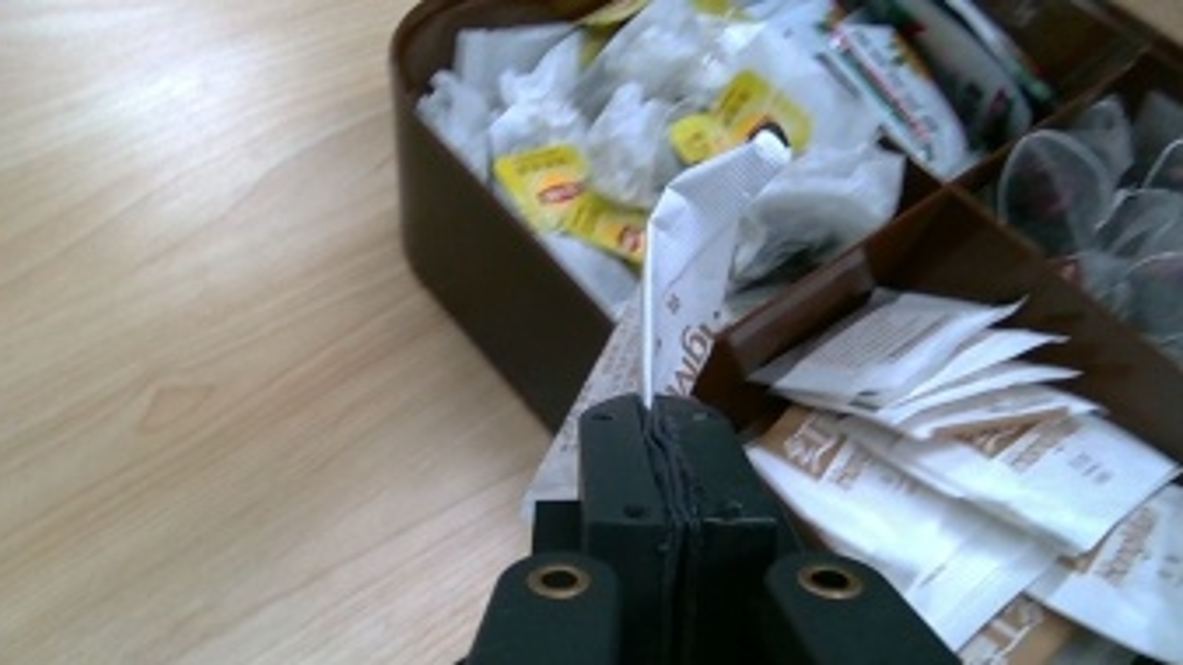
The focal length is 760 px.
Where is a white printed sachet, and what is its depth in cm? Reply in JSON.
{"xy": [950, 554], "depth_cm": 18.4}
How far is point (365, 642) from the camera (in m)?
0.184
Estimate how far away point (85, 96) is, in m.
0.257
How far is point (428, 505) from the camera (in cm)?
20.4
